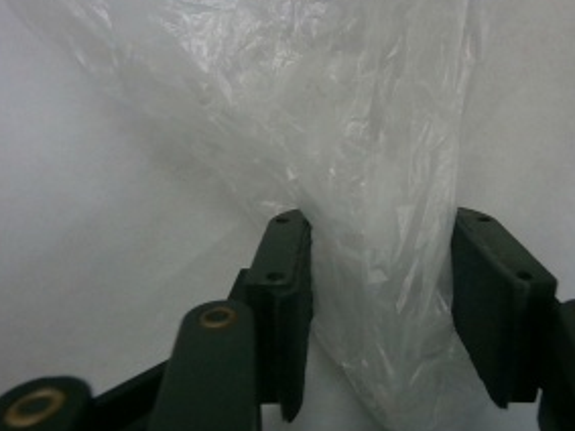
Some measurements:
> What distance is the spot at pixel (167, 137) from the camera at, in millimeters? Reply in plain English.
From the lens, the spot at pixel (167, 137) is about 115 mm away.
> What distance is the spot at pixel (350, 37) from the camera at, in millimeters? Reply in plain English.
From the lens, the spot at pixel (350, 37) is about 114 mm away.
> What distance is the spot at pixel (415, 55) from the camera at, in millimeters? Reply in plain English.
From the lens, the spot at pixel (415, 55) is about 109 mm away.
> What distance is the spot at pixel (506, 240) from the camera at, in millimeters? Reply in plain English.
From the lens, the spot at pixel (506, 240) is about 80 mm away.
